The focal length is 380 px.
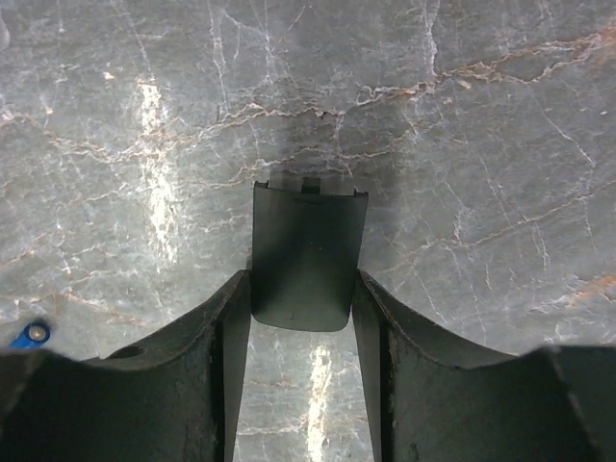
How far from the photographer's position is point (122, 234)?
0.147 metres

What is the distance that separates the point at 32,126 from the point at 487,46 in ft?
0.516

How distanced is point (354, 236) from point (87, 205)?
0.332 feet

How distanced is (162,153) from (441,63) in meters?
0.101

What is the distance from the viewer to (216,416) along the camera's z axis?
8.9 centimetres

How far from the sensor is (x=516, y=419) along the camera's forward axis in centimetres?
4.2

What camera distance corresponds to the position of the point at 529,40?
0.122 meters

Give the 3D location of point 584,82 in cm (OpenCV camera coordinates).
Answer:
(9.5, -5.1, 12.8)

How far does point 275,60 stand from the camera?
0.123 metres

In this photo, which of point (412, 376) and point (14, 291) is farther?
point (14, 291)

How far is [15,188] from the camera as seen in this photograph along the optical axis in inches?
5.44

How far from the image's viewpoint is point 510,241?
0.496 ft

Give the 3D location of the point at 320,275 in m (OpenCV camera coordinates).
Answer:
(0.005, 0.016, 0.137)

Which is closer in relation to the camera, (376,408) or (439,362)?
(439,362)

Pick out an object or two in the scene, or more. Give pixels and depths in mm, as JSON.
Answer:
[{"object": "black curved plastic panel", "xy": [306, 250], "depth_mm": 133}]

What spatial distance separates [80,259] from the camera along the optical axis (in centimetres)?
15.1

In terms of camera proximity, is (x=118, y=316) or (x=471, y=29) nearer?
(x=471, y=29)

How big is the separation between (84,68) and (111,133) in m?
0.021
